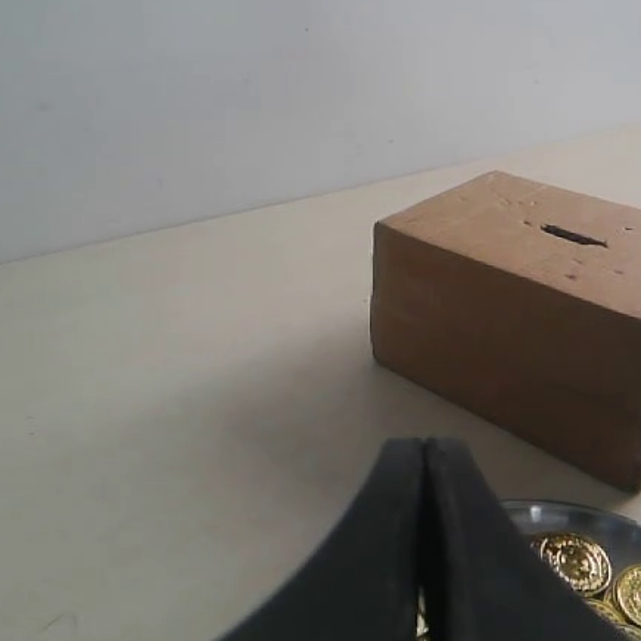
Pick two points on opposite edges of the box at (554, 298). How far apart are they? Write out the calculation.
Real size ≈ 16.4 cm
Edges: (517, 434), (583, 195)
Size in the image = √((583 − 517)² + (434 − 195)²) = 248 px
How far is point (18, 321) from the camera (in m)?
0.536
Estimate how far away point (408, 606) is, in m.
0.073
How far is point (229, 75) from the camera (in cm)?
64.8
